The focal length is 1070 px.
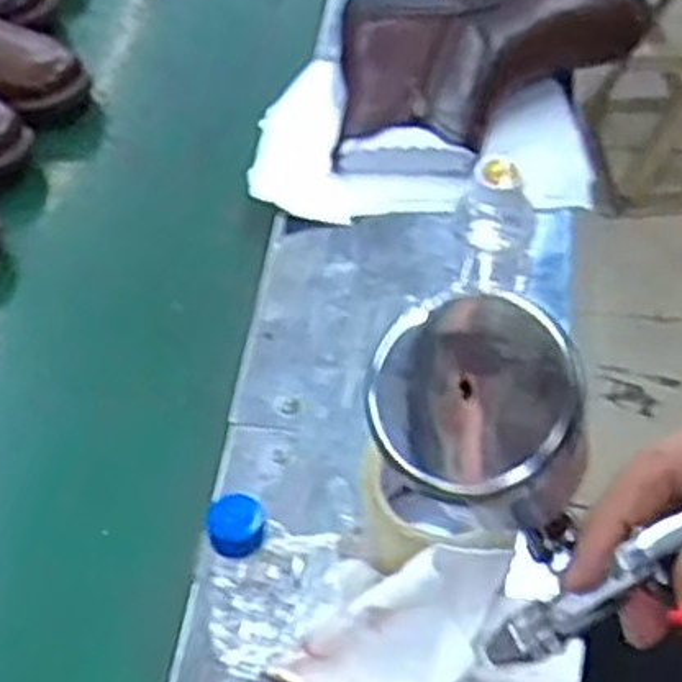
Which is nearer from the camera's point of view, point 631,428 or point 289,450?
point 289,450

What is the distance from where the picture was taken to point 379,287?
0.818 meters

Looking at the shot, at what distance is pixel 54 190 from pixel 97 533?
374 millimetres

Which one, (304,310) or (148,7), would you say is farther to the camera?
(148,7)

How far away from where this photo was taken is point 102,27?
115.5 cm

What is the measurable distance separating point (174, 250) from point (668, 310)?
1.058 metres

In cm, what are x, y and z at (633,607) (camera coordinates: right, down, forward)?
(9.3, 8.5, 33.9)

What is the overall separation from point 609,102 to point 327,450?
1506 mm

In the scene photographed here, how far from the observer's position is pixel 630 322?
1.720m

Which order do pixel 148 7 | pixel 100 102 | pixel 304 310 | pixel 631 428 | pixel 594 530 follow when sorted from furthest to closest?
pixel 631 428
pixel 148 7
pixel 100 102
pixel 304 310
pixel 594 530

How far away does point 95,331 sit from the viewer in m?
0.865

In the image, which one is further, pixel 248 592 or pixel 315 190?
pixel 315 190

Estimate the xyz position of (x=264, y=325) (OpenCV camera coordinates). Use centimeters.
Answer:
(-5.8, -1.2, 81.4)

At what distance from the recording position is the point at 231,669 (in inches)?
24.04

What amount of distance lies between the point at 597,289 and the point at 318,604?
1214mm

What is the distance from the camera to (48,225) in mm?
941

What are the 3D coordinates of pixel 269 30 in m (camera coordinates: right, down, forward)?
(-0.072, -0.312, 1.092)

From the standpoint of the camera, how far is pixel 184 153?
3.194ft

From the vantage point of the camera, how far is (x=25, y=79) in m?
1.014

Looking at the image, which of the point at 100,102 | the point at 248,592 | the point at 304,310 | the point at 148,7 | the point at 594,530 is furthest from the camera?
the point at 148,7

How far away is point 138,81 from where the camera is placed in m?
1.094

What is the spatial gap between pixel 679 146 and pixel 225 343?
1.371 m

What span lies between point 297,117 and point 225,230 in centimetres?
12.7
